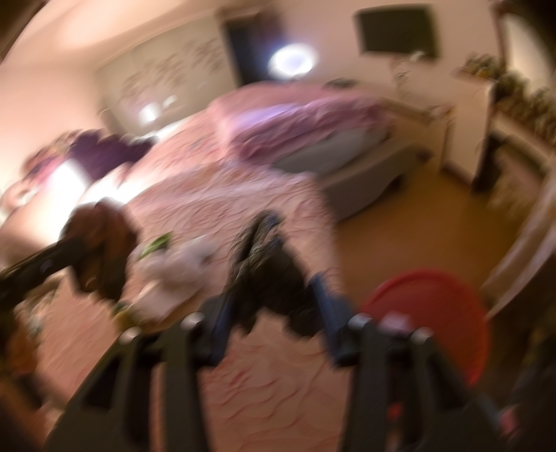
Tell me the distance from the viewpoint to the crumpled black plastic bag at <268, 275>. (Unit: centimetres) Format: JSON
{"result_cm": 9.8}
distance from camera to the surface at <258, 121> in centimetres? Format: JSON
{"result_cm": 82.4}
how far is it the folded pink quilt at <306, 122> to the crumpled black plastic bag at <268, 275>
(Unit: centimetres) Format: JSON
{"result_cm": 89.0}
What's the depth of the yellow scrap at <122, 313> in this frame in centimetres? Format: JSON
{"result_cm": 19.9}
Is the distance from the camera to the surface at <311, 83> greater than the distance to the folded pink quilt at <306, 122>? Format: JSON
{"result": true}
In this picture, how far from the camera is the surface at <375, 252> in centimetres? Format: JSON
{"result_cm": 92.2}
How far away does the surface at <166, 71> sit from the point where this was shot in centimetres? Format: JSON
{"result_cm": 246.9}
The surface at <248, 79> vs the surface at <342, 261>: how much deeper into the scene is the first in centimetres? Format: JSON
{"result_cm": 214.1}
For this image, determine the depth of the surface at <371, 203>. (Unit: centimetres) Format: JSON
{"result_cm": 113.4}
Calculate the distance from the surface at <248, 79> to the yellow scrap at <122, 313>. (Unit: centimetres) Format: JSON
{"result_cm": 398.3}
